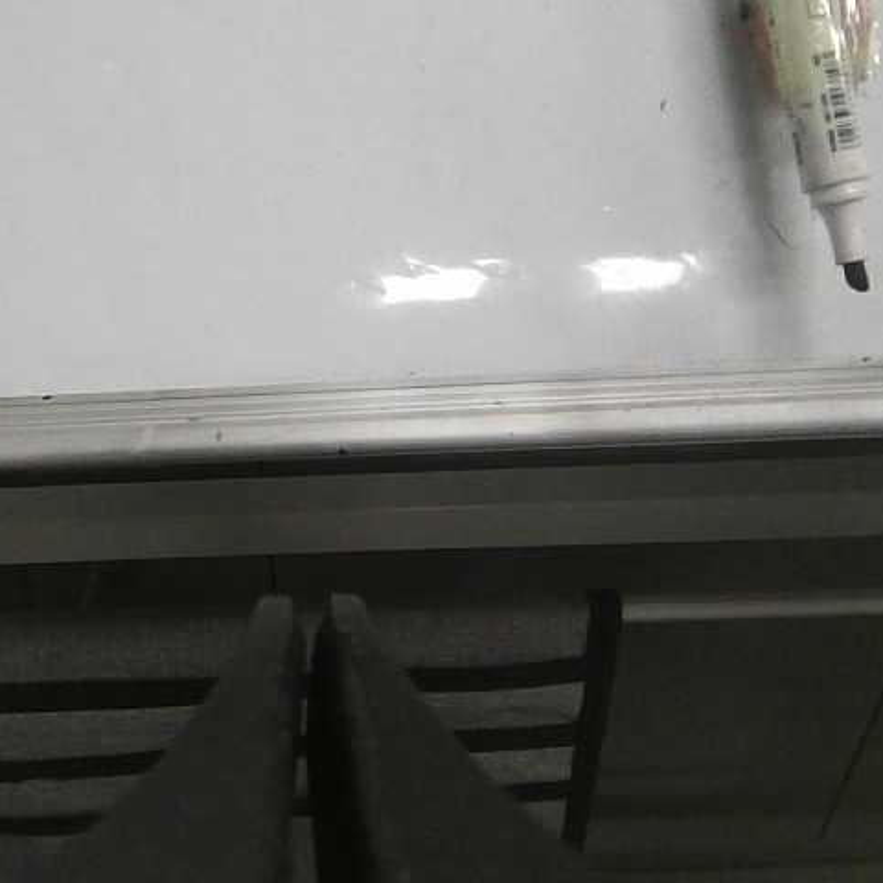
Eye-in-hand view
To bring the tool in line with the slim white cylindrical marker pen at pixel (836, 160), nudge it right.
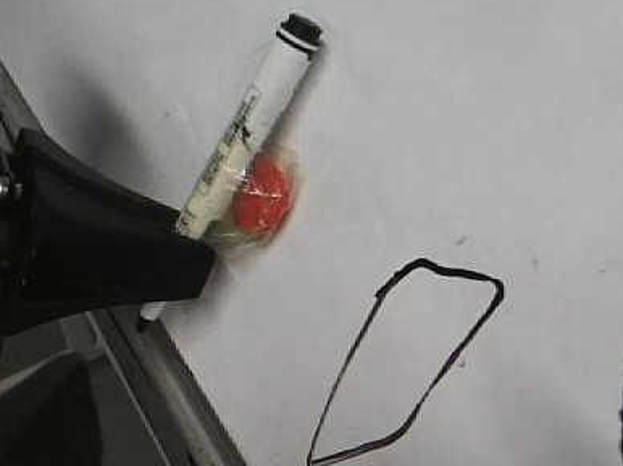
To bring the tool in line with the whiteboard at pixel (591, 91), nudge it right.
